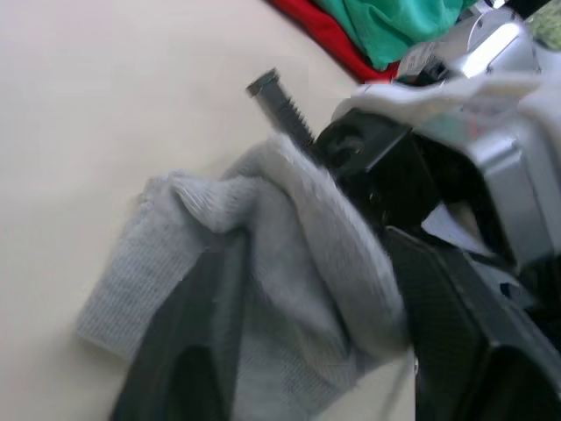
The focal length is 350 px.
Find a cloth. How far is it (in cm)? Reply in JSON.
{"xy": [324, 319], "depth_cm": 8.7}
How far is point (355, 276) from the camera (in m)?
0.081
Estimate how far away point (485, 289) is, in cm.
6.4
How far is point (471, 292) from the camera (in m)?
0.064
